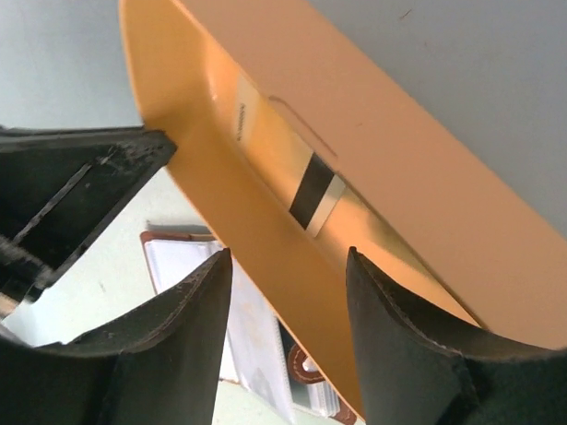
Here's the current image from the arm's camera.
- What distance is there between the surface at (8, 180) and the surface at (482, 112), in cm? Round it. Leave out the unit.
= 19
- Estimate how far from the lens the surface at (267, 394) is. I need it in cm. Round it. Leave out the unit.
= 22
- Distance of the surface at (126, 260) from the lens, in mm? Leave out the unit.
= 319
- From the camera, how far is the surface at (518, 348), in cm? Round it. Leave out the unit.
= 6
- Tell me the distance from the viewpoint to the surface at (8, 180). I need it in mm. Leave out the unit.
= 170
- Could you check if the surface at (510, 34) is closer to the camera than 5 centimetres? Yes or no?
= no
